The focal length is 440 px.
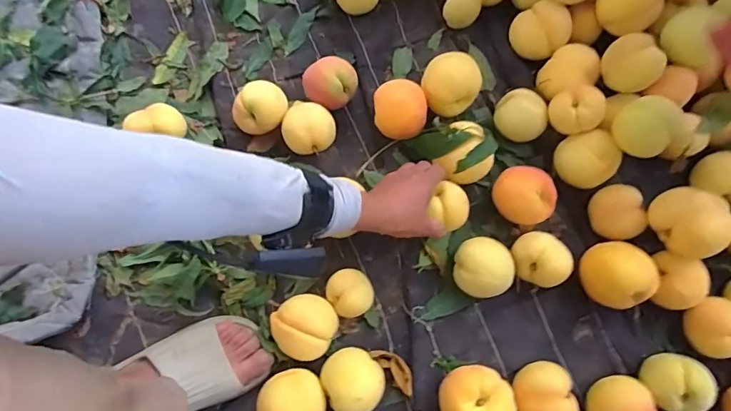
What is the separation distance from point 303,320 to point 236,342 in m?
0.086

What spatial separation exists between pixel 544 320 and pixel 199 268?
43.6 cm

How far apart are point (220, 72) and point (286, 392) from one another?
1.442 ft

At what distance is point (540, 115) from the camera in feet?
1.862

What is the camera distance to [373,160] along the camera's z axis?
0.614m

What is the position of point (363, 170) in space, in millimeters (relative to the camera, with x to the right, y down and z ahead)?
(-2, -49, 609)

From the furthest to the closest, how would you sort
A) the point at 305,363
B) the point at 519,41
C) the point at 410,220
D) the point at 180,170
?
1. the point at 519,41
2. the point at 305,363
3. the point at 410,220
4. the point at 180,170

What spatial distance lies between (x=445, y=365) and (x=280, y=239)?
28.8cm

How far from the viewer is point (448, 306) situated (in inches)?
22.19

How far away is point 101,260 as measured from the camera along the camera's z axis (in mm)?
557

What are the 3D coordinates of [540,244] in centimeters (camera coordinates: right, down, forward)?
(21.1, 4.7, 53.1)

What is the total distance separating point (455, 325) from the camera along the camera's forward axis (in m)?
0.559

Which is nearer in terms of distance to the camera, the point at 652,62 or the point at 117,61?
the point at 652,62

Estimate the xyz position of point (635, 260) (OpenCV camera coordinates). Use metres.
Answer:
(0.311, 0.064, 0.509)

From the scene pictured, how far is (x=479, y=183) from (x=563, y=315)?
19.9 centimetres

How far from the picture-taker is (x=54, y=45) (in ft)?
2.028

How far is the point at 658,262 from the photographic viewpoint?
1.784ft

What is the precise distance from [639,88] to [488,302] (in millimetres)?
331

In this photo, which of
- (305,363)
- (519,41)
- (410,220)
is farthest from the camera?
(519,41)

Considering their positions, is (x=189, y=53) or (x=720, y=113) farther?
(x=189, y=53)

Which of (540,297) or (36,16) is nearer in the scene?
(540,297)

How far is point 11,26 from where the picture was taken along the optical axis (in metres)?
0.630

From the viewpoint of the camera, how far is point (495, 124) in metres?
0.599
